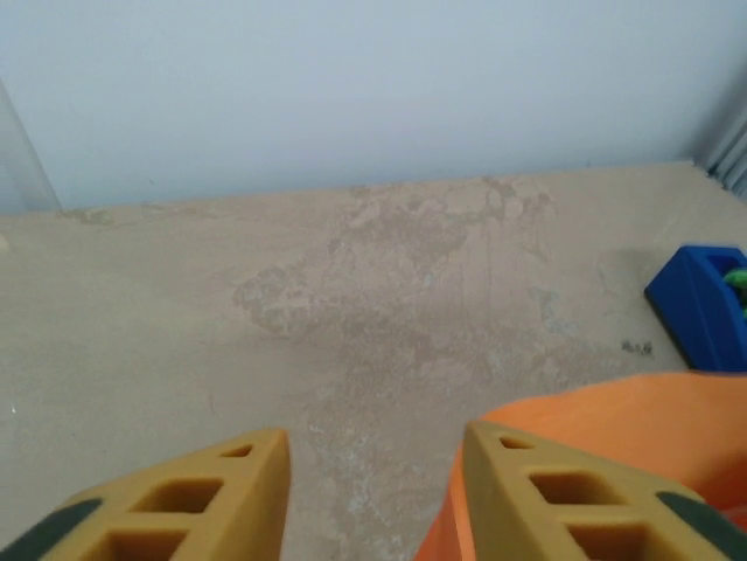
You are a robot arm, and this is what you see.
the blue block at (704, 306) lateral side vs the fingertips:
Right.
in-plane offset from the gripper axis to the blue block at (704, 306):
Right: 28.4 cm, then down: 11.9 cm.
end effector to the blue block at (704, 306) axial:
26.7 cm.
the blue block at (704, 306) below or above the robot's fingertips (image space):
Above.
